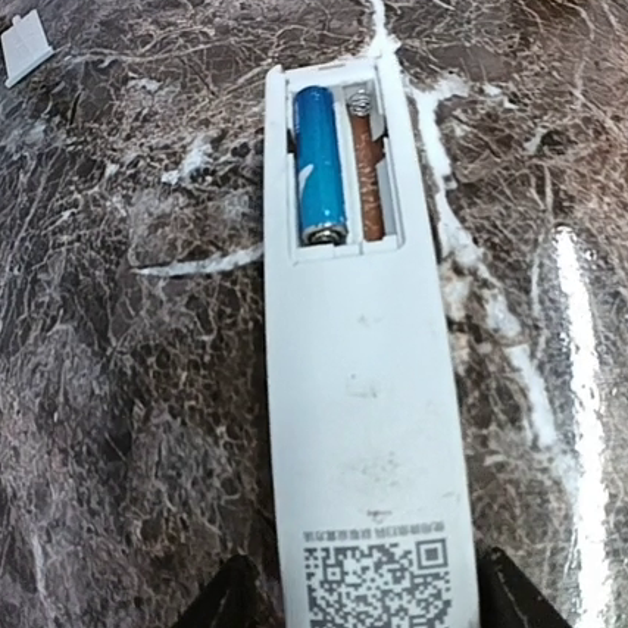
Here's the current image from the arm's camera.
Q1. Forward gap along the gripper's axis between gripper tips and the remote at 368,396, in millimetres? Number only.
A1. 14

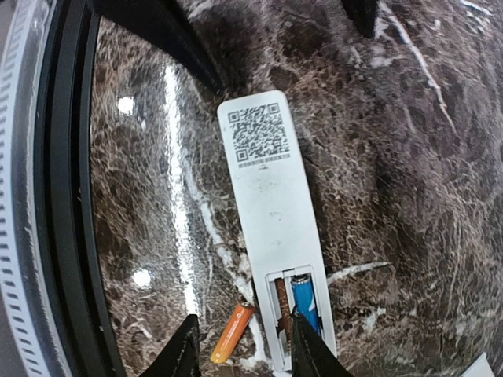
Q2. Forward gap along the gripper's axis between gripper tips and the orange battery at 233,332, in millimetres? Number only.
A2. 29

